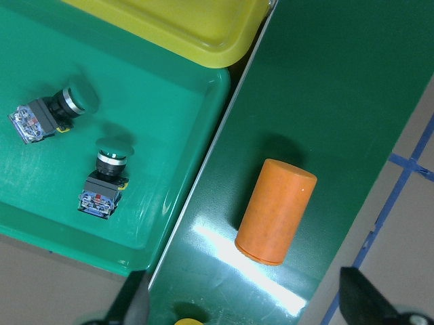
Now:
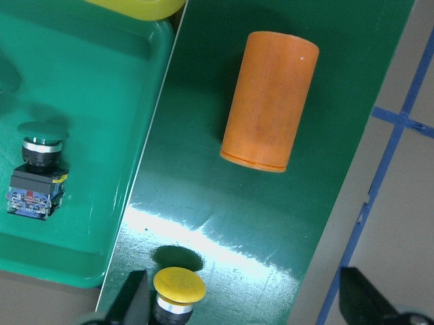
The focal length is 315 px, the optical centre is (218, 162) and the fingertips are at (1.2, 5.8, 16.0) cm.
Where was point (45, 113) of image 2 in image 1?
[115, 130]
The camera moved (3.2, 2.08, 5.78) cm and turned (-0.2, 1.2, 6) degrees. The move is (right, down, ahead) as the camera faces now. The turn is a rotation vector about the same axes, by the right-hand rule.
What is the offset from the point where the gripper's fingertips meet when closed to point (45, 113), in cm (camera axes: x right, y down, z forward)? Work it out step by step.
In image 1: (115, 130)
Lens distortion: small
With the camera's turn undone = (115, 130) rotated by (0.2, -1.2, -6) degrees = (105, 140)
Disparity in x = 105 − 45 = 60 px
Pixels from centre = 105 − 218 = -113 px
Depth = (focal length × move right − pixels from centre × move ahead) / disparity = (315 × 3.2 − (-113) × 5.78) / 60 = (1008 − (-653.14)) / 60 = 1661.14 / 60 = 27.7 cm
Right of the camera = (x − centre x) × depth / focal length = (45 − 218) × 27.7 / 315 = -15.2 cm
Down from the camera = (y − centre y) × depth / focal length = (113 − 162) × 27.7 / 315 = -4.3 cm
From the fingertips = (right, down, depth) − fingertips = (-15.2, -4.3, 27.7) − (1.2, 5.8, 16.0) = (-16.4, -10.1, 11.7) cm
Would closing now pinch that exact spot? no
